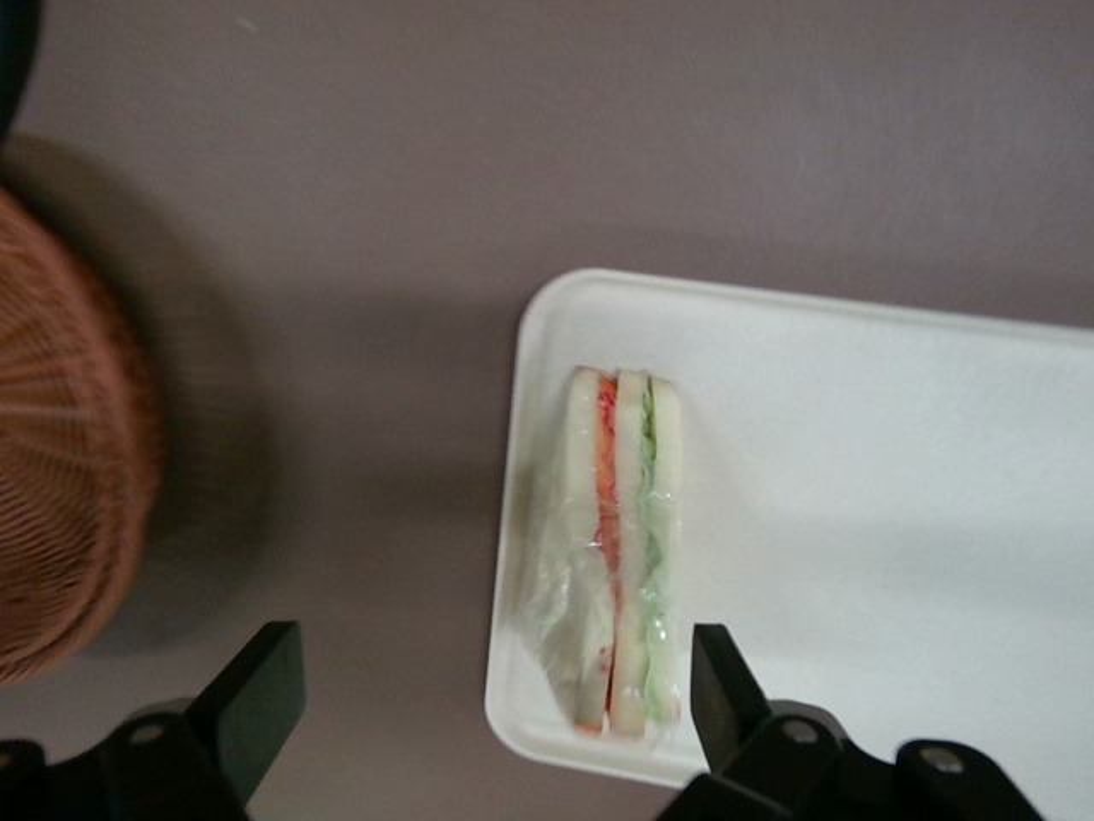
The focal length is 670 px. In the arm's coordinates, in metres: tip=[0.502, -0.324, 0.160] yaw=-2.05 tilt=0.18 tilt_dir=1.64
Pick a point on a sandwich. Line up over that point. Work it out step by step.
Sandwich: pixel (617, 544)
Spot straight below the gripper: (569, 457)
Gap right in the picture ≈ 0.023 m
Gap up in the picture ≈ -0.030 m
Picture right, in the arm's axes = (cos(yaw), sin(yaw)) = (cos(-2.05), sin(-2.05)) = (-0.461, -0.887)
Picture up, in the arm's axes = (-sin(yaw), cos(yaw)) = (0.887, -0.461)
Move = gap right × picture right + gap up × picture up = 0.023 × (-0.461, -0.887) + (-0.030) × (0.887, -0.461) = (-0.037, -0.007) m
Target = tip + move = (0.502, -0.324) + (-0.037, -0.007) = (0.465, -0.331) m
Distance to move = √((-0.037)² + (-0.007)²) = 0.038 m
Already lined up (within 0.02 m)? 0.038 ≥ 0.02, so no
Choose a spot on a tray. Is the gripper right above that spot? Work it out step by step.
Tray: pixel (889, 513)
Spot straight below the gripper: (569, 457)
Gap right in the picture ≈ 0.148 m
Gap up in the picture ≈ -0.030 m
Picture right, in the arm's axes = (cos(yaw), sin(yaw)) = (cos(-2.05), sin(-2.05)) = (-0.461, -0.887)
Picture up, in the arm's axes = (-sin(yaw), cos(yaw)) = (0.887, -0.461)
Move = gap right × picture right + gap up × picture up = 0.148 × (-0.461, -0.887) + (-0.030) × (0.887, -0.461) = (-0.095, -0.117) m
Target = tip + move = (0.502, -0.324) + (-0.095, -0.117) = (0.407, -0.441) m
Distance to move = √((-0.095)² + (-0.117)²) = 0.151 m
Lined up (within 0.02 m)? 0.151 ≥ 0.02, so no
